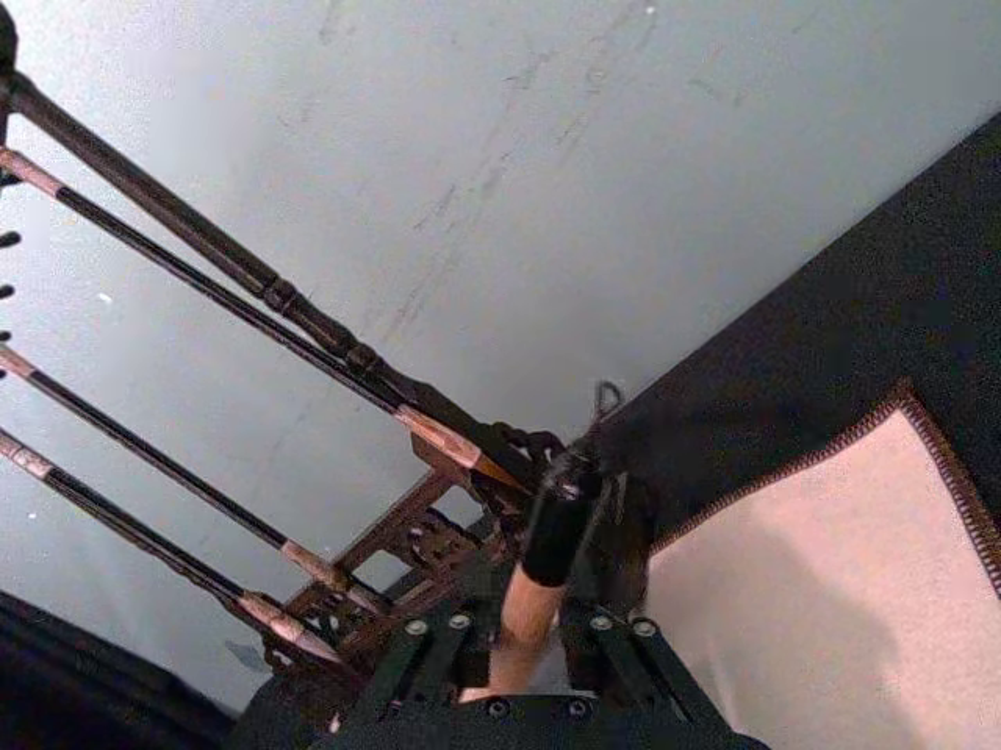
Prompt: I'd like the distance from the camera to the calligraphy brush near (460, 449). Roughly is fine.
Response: Roughly 25 cm.

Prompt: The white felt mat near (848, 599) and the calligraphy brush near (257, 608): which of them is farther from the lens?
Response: The calligraphy brush is more distant.

